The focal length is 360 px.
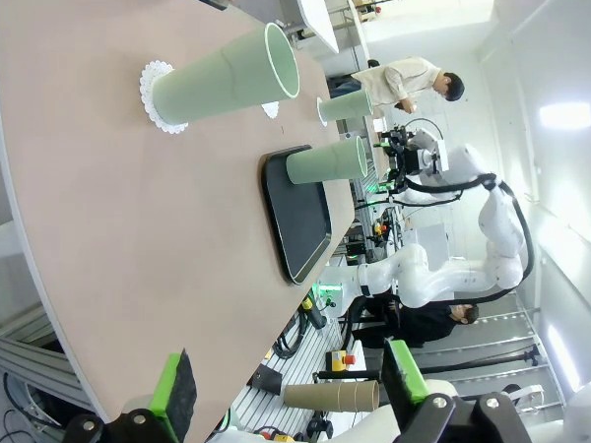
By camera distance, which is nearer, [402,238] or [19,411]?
[19,411]

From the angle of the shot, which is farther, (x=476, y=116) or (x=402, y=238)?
(x=476, y=116)

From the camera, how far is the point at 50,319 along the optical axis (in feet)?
0.783

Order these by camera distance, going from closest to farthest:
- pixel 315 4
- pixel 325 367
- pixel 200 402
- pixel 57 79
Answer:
pixel 57 79, pixel 200 402, pixel 325 367, pixel 315 4

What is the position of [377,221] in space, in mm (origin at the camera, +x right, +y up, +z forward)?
(682, -2, 2915)

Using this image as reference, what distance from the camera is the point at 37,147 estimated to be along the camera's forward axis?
9.48 inches

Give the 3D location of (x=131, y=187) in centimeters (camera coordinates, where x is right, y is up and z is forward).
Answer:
(-17.0, 3.6, 34.4)

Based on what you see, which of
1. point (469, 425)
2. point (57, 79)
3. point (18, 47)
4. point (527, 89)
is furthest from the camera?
point (527, 89)

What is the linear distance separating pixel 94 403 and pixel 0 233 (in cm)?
76.0

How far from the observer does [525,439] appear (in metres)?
0.072

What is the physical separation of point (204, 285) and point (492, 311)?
5.298 meters

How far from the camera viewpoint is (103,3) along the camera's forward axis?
12.18 inches

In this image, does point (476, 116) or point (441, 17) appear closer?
point (441, 17)

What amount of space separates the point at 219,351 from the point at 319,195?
0.556 m

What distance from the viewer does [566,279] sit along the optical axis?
3.190 metres

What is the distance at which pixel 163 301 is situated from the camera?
364mm

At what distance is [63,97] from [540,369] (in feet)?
14.872

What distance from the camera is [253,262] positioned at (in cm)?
56.7

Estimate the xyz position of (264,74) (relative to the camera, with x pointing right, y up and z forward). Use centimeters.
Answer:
(-3.0, 14.4, 32.9)

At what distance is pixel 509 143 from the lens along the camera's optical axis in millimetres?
4326

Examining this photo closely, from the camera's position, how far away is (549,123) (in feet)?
9.884

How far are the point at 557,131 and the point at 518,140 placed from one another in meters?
1.088

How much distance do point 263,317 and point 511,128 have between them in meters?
4.870
